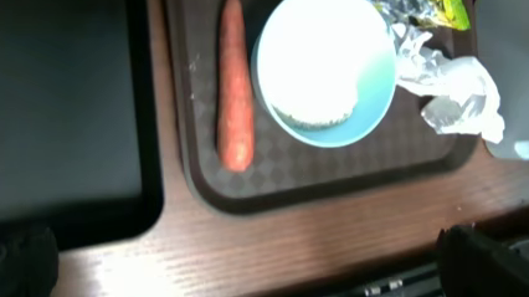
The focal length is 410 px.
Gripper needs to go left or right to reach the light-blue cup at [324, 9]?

right

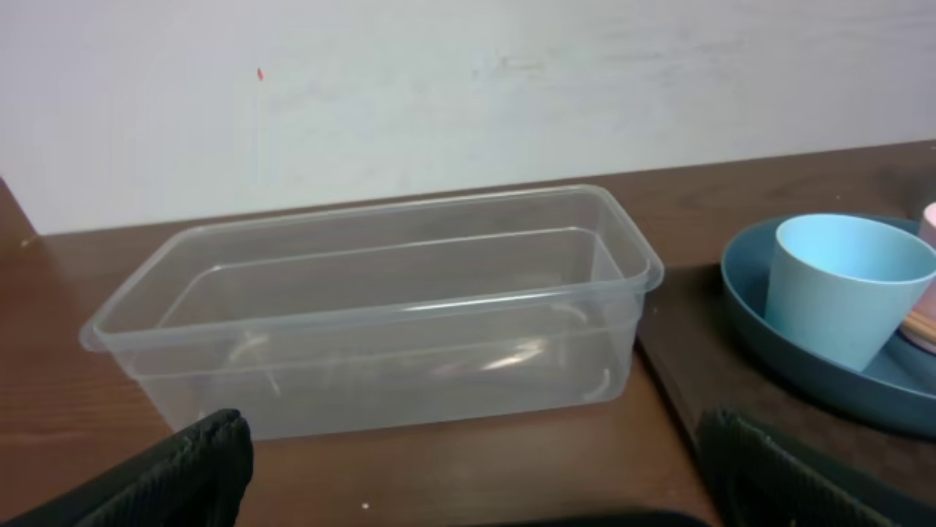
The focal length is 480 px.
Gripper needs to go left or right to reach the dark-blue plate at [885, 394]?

right

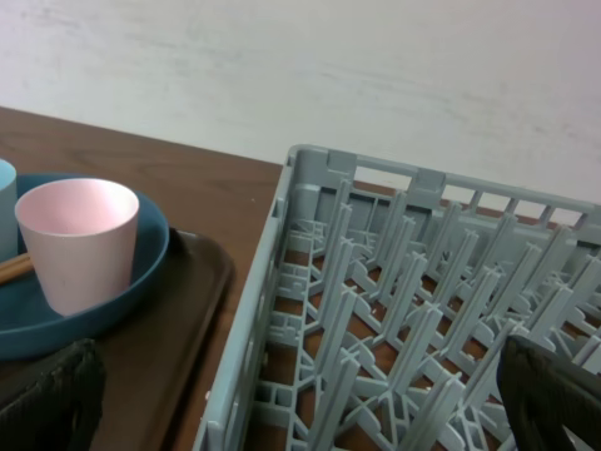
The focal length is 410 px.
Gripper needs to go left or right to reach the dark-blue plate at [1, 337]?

left

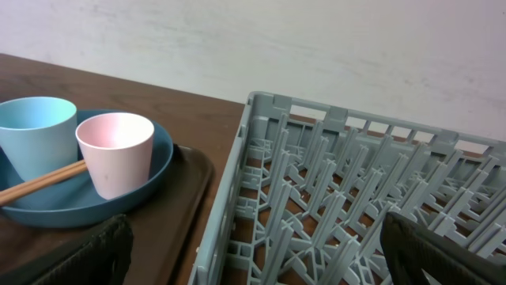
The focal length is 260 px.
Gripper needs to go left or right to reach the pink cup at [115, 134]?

left

